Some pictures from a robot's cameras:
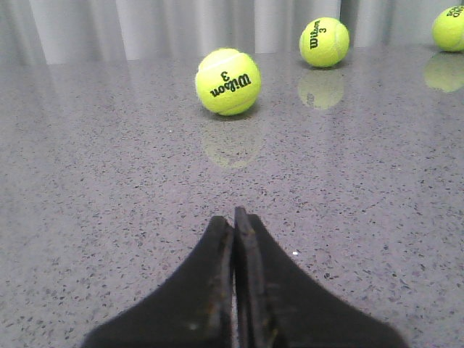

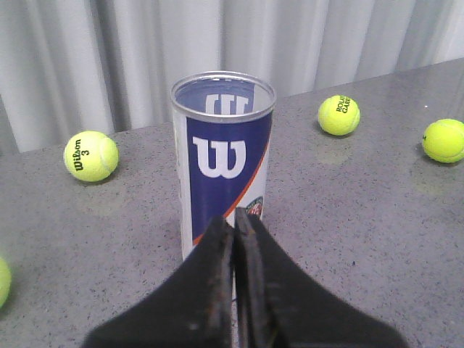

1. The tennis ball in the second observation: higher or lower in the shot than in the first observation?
Lower
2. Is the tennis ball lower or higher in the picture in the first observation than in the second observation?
Higher
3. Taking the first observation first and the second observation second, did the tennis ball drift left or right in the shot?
Left
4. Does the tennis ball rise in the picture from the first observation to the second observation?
No
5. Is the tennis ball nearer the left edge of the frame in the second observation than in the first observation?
Yes
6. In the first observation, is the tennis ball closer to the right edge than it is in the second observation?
Yes
